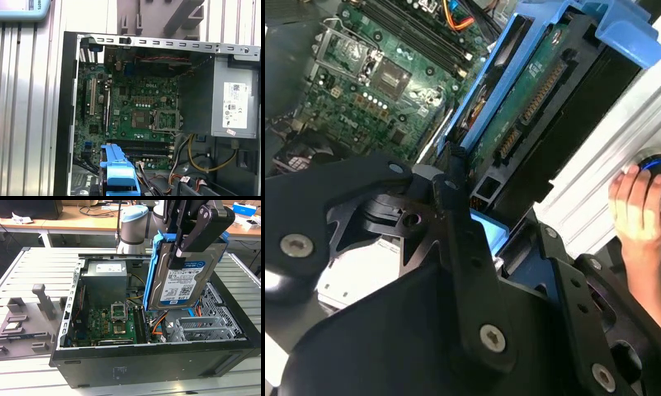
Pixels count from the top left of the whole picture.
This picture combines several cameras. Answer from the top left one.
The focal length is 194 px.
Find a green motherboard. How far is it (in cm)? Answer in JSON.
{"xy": [139, 114], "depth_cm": 46.4}
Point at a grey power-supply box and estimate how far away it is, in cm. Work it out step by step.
Location: (237, 105)
Endpoints: (218, 56), (218, 136)
Size in pixels = 136 − 56 = 80 px
Actual size ≈ 13.6 cm
Distance = focal length × actual size ÷ size in pixels = 194 × 13.6 ÷ 80 = 33.0 cm
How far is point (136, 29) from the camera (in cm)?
47.3
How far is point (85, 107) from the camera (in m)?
0.461
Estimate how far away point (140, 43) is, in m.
0.312
